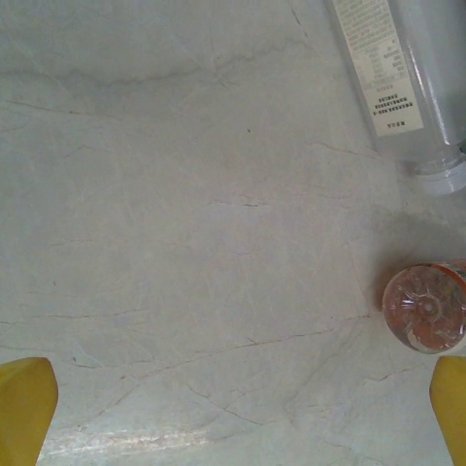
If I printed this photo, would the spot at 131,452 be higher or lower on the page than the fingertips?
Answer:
Lower
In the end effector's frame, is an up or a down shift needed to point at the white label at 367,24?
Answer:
Up
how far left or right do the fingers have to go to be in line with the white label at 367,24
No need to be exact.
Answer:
Right 72 mm
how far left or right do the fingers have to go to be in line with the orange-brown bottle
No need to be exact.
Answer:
Right 123 mm
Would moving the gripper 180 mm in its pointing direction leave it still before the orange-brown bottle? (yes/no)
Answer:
No
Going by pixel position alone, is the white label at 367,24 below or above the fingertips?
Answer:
Above
